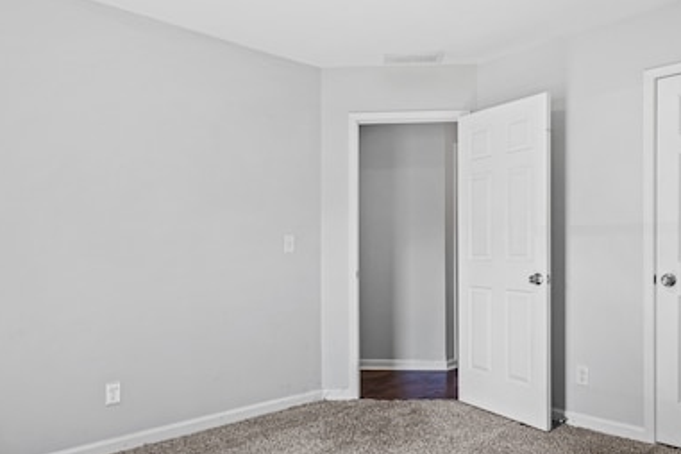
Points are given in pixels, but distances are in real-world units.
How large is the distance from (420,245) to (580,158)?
204 cm

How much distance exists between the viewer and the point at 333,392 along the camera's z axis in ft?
12.8

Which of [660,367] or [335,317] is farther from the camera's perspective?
[335,317]

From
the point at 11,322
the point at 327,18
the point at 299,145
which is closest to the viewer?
the point at 11,322

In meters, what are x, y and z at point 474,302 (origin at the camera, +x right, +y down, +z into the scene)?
(0.95, 0.54, 3.72)

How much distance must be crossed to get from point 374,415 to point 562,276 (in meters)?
1.53

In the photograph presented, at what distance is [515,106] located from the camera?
344cm

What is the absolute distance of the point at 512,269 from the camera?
135 inches

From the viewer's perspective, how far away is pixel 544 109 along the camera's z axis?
3.25 m

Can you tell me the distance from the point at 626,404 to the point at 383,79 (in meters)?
2.69

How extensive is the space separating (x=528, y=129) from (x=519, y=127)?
78 millimetres

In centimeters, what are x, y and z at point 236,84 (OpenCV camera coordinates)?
(-66, -91, 360)

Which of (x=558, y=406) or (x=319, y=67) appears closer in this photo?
(x=558, y=406)

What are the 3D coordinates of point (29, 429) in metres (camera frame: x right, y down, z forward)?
(-1.54, 1.01, 2.67)

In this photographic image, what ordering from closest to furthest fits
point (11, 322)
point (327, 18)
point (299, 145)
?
point (11, 322), point (327, 18), point (299, 145)

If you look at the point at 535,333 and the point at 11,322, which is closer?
the point at 11,322

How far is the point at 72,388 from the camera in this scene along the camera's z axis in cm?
282

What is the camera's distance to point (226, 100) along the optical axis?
354 cm

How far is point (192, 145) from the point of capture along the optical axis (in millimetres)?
3356

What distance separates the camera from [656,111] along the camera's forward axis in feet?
9.85

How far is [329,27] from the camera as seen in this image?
3333mm

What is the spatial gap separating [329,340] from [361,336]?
1298 mm

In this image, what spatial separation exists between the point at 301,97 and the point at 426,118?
0.92 m
